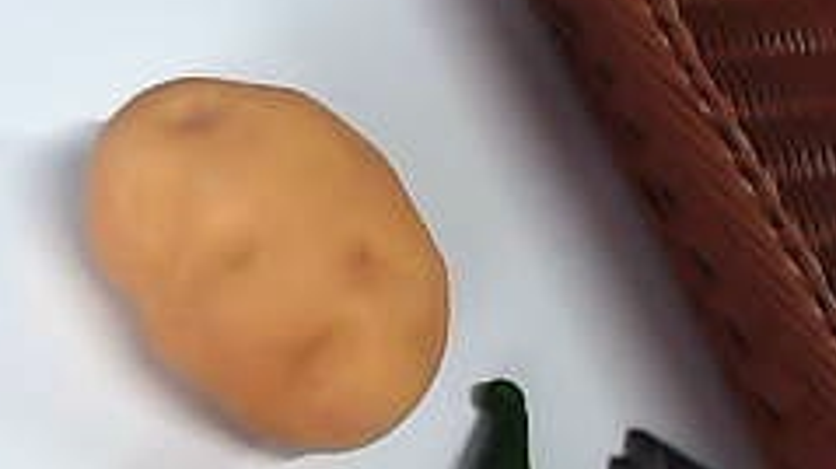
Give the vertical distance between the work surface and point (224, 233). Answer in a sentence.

Its height is 5.7 centimeters.

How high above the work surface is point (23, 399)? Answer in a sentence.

Its height is 0.0 centimeters.

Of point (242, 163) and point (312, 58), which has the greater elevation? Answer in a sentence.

Point (242, 163) is higher.

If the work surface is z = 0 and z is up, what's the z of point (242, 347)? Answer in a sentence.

Its height is 4.8 centimeters.

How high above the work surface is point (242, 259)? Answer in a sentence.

It's 5.7 centimeters up.

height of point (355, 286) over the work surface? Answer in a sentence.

It's 6.1 centimeters up.

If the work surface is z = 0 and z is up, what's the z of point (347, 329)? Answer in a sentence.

Its height is 5.8 centimeters.

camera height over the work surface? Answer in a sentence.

The camera is at 31.2 centimeters.

